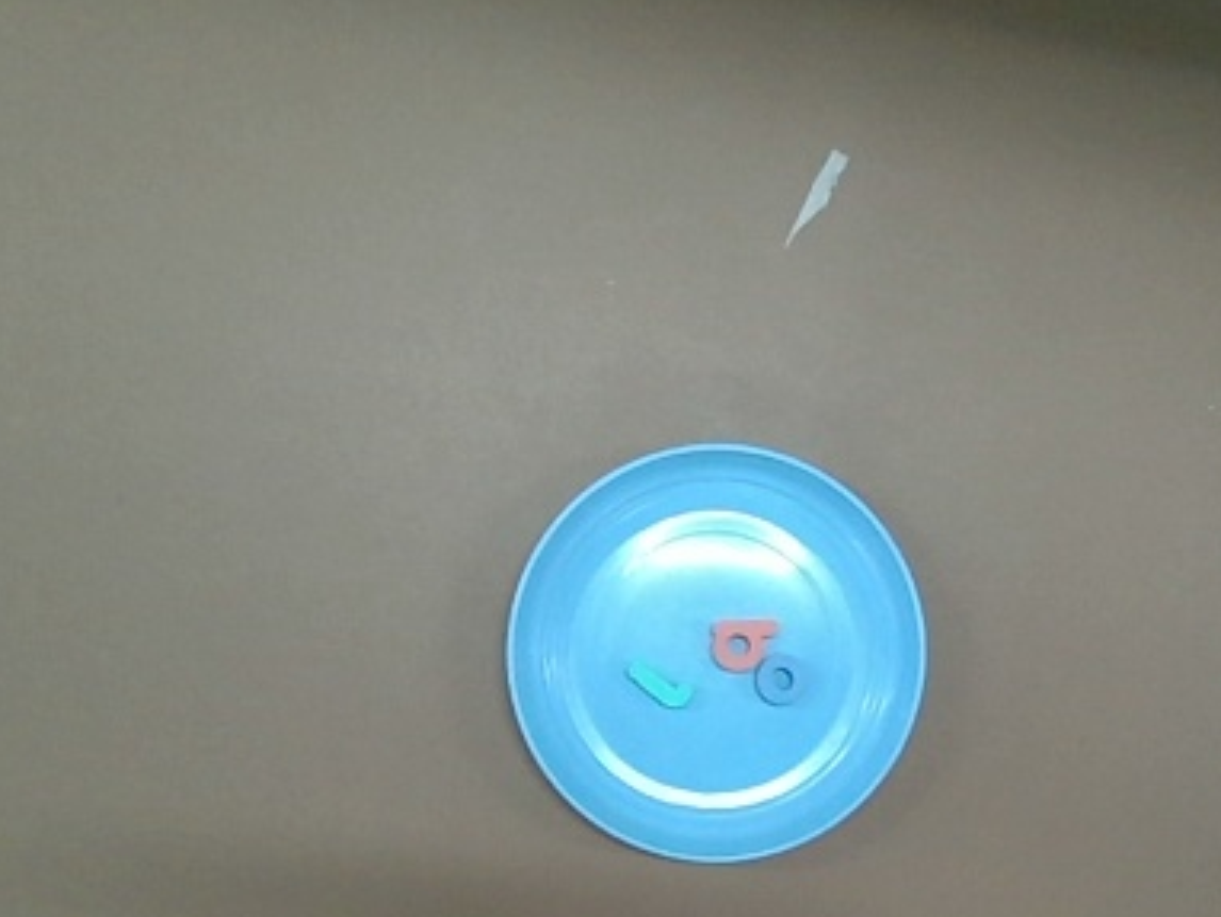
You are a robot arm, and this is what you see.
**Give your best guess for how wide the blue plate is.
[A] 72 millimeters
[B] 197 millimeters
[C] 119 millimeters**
[B] 197 millimeters

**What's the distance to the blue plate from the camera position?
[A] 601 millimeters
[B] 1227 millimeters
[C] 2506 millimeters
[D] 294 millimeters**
[A] 601 millimeters

